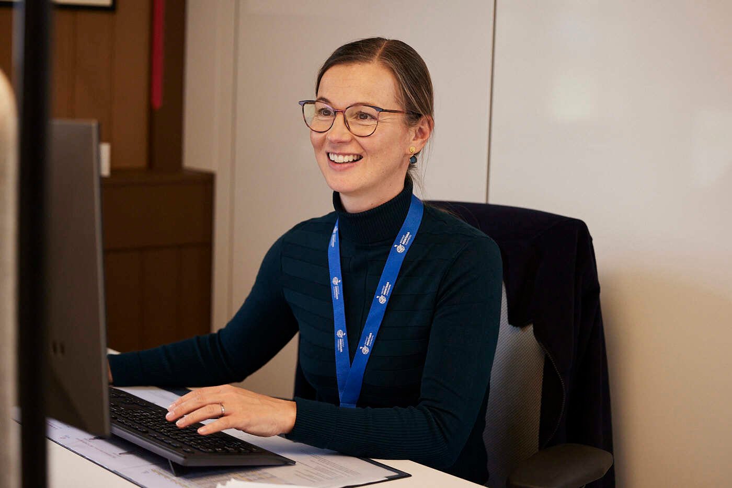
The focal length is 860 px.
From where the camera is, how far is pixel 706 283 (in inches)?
76.5

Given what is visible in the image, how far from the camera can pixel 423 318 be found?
4.74ft

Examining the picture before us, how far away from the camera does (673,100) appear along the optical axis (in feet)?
6.48

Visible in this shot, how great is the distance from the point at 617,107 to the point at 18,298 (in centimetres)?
188

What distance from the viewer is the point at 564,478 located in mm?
1295

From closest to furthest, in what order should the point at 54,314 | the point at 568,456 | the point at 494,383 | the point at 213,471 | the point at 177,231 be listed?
the point at 54,314 < the point at 213,471 < the point at 568,456 < the point at 494,383 < the point at 177,231

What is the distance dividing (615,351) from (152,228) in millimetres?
1777

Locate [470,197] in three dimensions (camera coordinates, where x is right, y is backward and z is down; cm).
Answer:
(30, -242, -13)

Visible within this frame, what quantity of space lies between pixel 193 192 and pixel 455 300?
6.59 ft

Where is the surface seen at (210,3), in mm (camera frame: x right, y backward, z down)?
(-578, -3191, -892)

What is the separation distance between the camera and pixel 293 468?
118cm

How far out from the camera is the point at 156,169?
11.0 ft

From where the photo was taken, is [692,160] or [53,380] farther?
[692,160]

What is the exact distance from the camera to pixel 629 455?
2.10 metres

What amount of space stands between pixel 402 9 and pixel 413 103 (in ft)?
3.65

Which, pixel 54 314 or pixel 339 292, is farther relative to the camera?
pixel 339 292

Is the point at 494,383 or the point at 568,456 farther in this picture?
the point at 494,383

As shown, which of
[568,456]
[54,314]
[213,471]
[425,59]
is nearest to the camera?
[54,314]

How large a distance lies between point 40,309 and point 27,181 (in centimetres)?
6

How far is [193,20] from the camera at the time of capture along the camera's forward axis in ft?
10.8

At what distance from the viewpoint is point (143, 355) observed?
5.20ft

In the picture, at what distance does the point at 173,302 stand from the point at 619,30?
196 cm

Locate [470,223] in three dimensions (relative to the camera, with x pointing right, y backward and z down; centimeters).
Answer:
(21, -171, -4)
